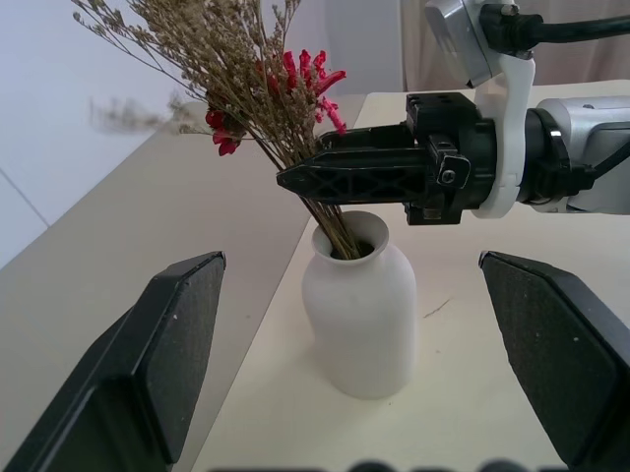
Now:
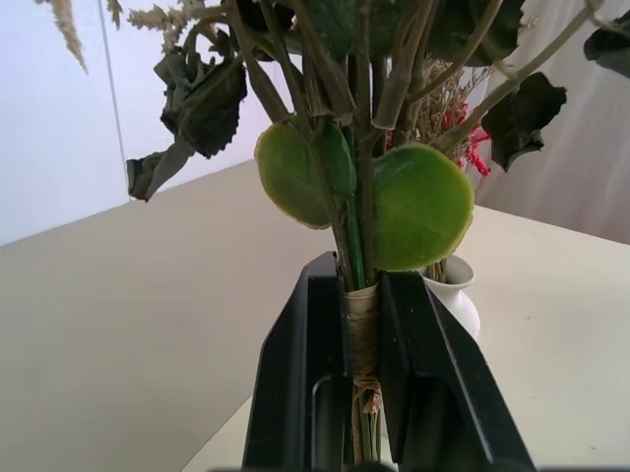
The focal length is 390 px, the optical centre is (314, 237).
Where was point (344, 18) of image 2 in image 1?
moved
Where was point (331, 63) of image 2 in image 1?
moved
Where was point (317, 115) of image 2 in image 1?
moved
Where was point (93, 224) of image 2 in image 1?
[31, 264]
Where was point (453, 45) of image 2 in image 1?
moved
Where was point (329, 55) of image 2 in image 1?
moved
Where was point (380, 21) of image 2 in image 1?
moved
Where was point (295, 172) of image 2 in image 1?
moved
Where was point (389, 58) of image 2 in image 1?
moved
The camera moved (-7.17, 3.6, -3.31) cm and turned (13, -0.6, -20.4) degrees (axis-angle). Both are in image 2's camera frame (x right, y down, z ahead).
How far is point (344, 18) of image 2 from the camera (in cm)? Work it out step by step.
Same point in image 1: it moved, so can't triangulate
Depth ≈ 6.8 cm
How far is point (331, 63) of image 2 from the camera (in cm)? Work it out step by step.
Same point in image 1: it moved, so can't triangulate
Depth ≈ 7.0 cm
